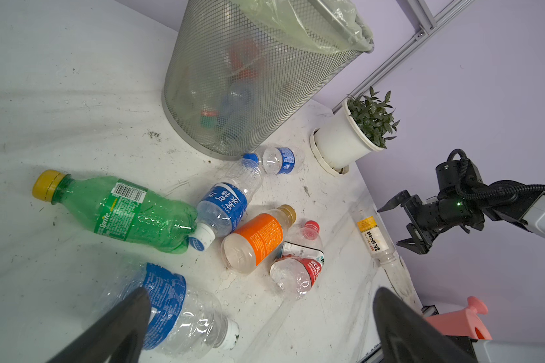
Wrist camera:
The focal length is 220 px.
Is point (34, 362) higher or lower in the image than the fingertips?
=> lower
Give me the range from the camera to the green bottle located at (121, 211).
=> 9.2 inches
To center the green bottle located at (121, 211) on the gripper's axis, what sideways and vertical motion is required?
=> left 5.8 inches, down 1.9 inches
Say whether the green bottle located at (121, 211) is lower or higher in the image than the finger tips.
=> higher
